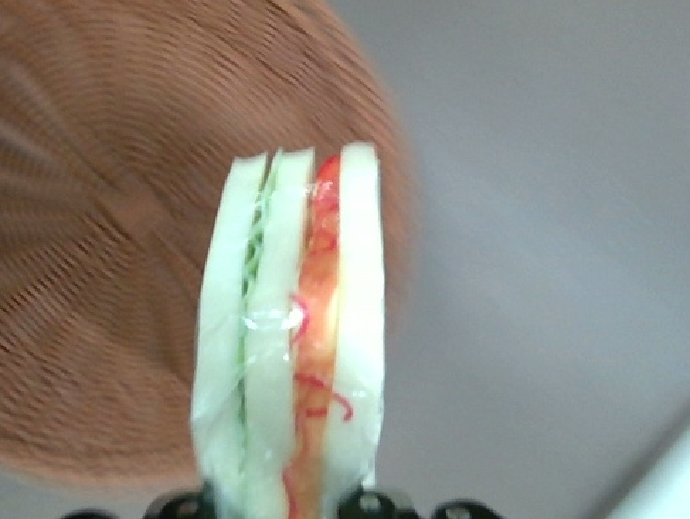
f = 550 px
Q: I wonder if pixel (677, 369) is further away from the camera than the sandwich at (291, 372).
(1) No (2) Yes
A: 2
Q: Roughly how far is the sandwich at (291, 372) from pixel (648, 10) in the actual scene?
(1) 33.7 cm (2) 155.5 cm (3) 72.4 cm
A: 1
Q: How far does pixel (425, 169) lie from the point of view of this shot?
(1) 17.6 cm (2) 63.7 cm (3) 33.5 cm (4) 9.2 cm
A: 3
